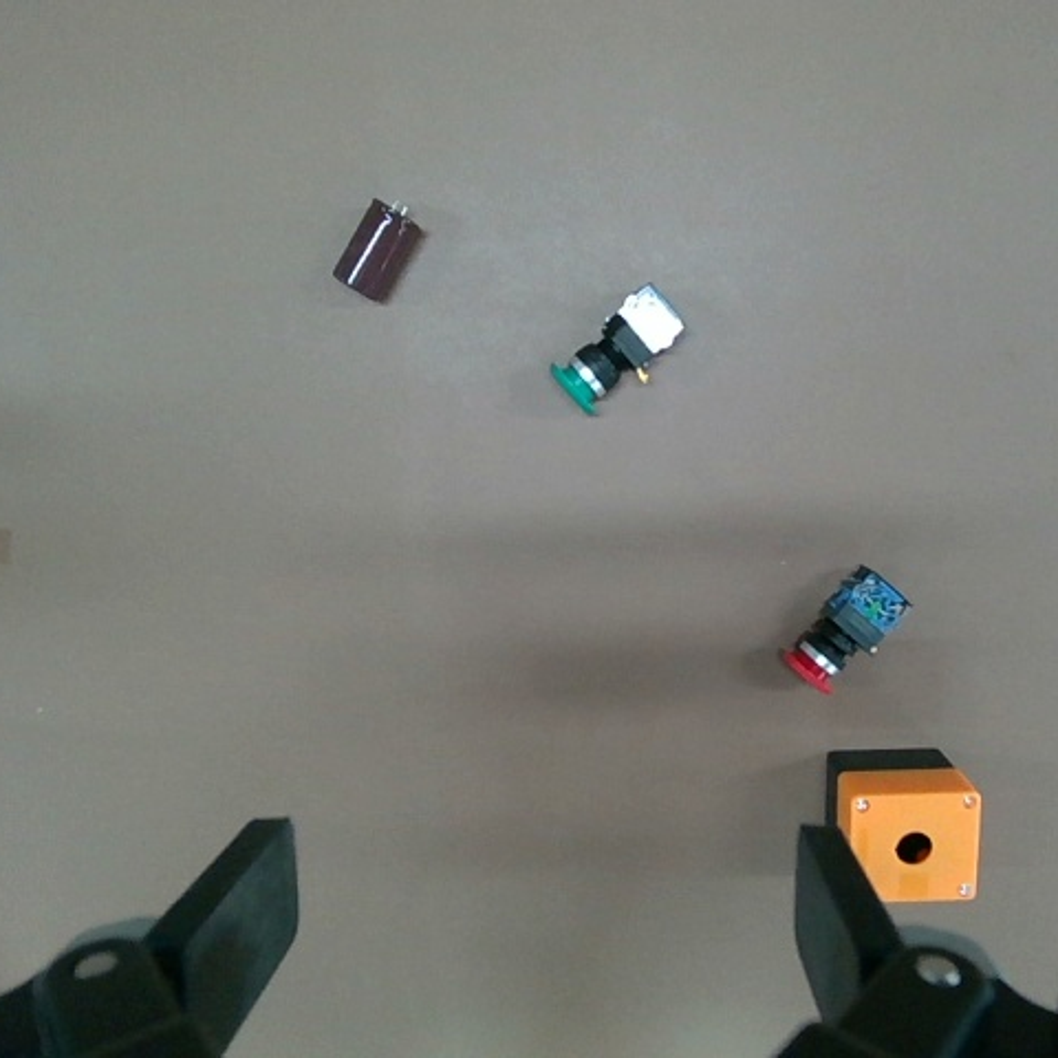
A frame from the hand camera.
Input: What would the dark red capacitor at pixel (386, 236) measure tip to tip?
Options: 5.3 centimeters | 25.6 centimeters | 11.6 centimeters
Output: 5.3 centimeters
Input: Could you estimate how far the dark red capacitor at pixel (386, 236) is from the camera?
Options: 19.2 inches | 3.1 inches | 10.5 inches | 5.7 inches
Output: 19.2 inches
